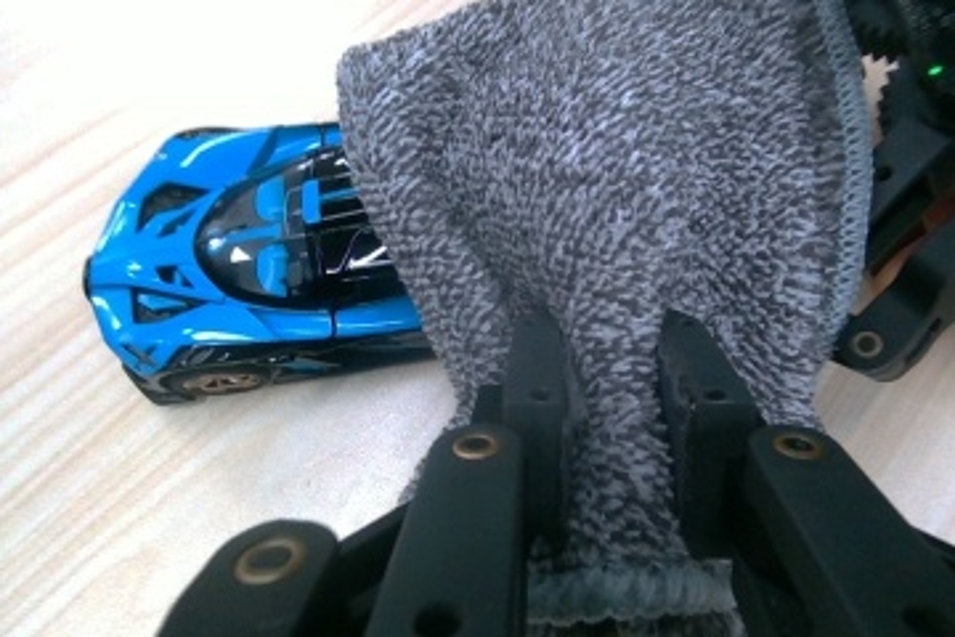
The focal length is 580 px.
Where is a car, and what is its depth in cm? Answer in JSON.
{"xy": [245, 295], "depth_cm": 13.7}
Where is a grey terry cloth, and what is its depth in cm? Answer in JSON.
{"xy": [608, 147], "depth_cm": 10.1}
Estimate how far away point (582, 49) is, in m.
0.113
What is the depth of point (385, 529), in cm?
7.1
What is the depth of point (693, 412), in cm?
7.4
